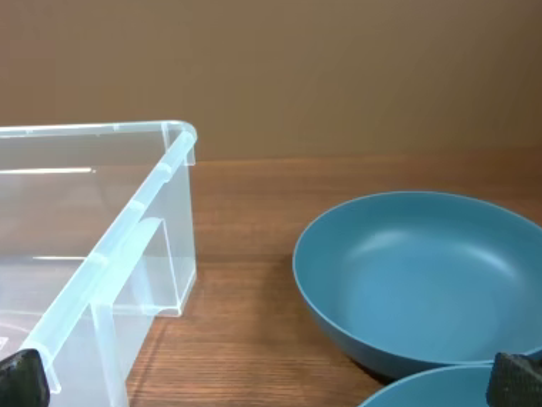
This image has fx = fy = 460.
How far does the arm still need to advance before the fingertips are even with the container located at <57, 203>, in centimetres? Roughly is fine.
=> About 31 cm
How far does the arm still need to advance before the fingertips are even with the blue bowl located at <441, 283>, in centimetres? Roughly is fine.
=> About 25 cm
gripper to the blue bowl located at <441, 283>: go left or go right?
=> Right
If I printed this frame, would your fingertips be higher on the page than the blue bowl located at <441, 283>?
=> No
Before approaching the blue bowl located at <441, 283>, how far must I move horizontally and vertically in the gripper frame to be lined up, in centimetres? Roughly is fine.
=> 13 cm right and 15 cm down
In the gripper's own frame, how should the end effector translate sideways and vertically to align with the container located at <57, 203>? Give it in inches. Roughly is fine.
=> 8 in left and 4 in down
